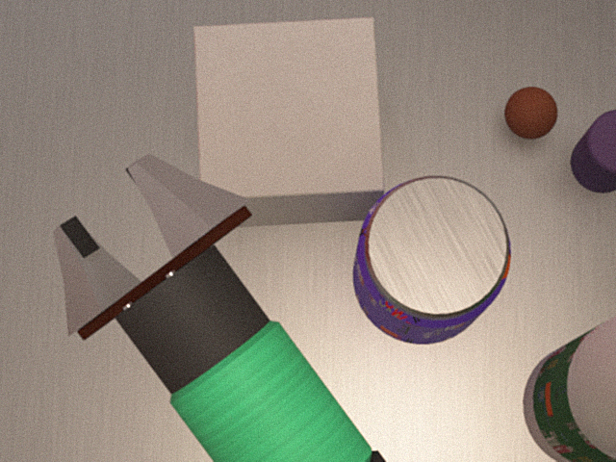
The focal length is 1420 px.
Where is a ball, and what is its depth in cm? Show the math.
Pixel: (530, 113)
Endpoints: (504, 113), (557, 113)
Size in pixels = 557 − 504 = 53 px
Physical size ≈ 3.2 cm
Depth = focal length × physical size ÷ size in pixels = 1420 × 3.2 ÷ 53 = 85.7 cm
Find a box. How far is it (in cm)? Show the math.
Pixel: (291, 117)
Endpoints: (198, 127), (379, 118)
Size in pixels = √((379 − 198)² + (127 − 118)²) = 181 px
Physical size ≈ 10.2 cm
Depth = focal length × physical size ÷ size in pixels = 1420 × 10.2 ÷ 181 = 80.0 cm
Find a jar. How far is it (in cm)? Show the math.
Pixel: (430, 259)
Endpoints: (374, 204), (482, 312)
Size in pixels = √((482 − 374)² + (312 − 204)²) = 153 px
Physical size ≈ 8.3 cm
Depth = focal length × physical size ÷ size in pixels = 1420 × 8.3 ÷ 153 = 77.0 cm
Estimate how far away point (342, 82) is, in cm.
80.1
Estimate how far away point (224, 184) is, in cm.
79.1
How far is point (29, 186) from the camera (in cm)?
88.1
